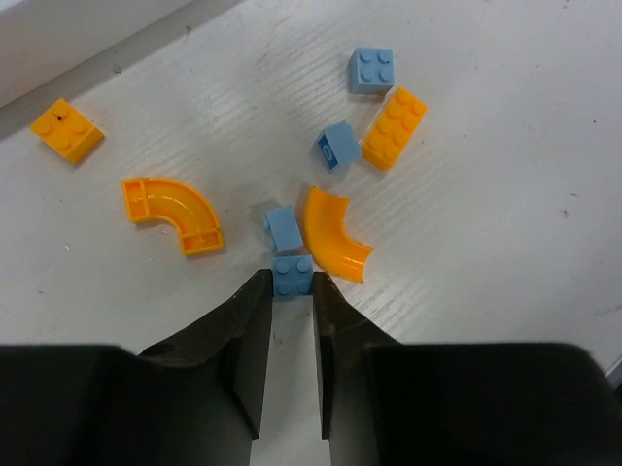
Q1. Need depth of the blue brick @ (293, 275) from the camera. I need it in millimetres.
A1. Looks like 148 mm.

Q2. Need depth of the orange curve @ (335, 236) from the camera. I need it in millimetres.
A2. Looks like 153 mm.

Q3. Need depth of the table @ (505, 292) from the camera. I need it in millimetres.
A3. Looks like 175 mm.

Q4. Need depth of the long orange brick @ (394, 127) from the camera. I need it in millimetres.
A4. Looks like 159 mm.

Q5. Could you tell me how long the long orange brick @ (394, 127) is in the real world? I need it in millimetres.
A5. I make the long orange brick @ (394, 127) about 34 mm.

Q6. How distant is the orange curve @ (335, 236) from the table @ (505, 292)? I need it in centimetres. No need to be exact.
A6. It's about 9 cm.

